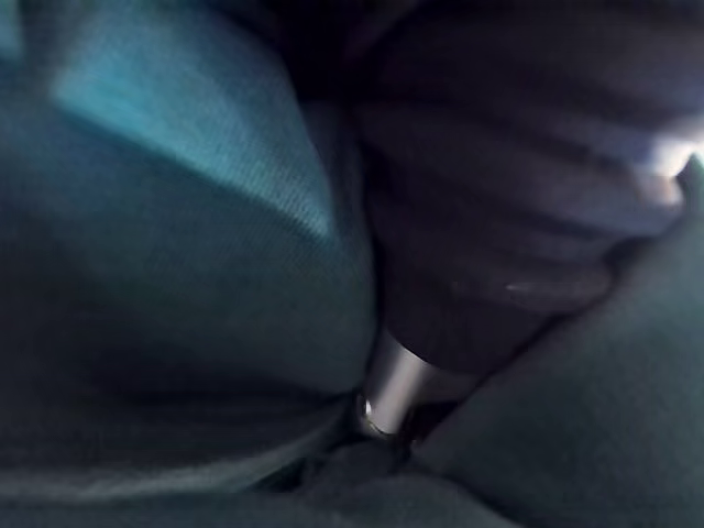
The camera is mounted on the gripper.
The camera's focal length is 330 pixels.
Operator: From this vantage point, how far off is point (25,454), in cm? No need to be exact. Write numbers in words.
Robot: six centimetres
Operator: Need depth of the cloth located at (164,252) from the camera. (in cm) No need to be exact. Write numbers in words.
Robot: seven centimetres
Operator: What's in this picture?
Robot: A dim, blurry close-up of dark teal fabric around a dark, rounded object with a short silver cylinder at its lower end.
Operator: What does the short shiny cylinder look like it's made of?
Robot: Metal, by the look of it
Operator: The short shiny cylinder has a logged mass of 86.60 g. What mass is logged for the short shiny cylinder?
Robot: Its logged mass is 86.60 g.
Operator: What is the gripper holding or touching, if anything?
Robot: Can't tell, no gripper clearly visible
